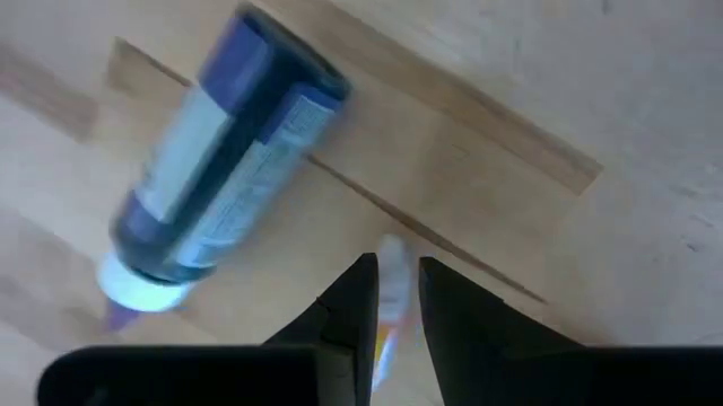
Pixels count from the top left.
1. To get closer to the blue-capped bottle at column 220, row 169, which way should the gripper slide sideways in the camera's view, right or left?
left
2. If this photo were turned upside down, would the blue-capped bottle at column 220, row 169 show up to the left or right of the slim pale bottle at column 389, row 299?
right
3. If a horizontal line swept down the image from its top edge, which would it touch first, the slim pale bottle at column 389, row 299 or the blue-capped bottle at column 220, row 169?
the blue-capped bottle
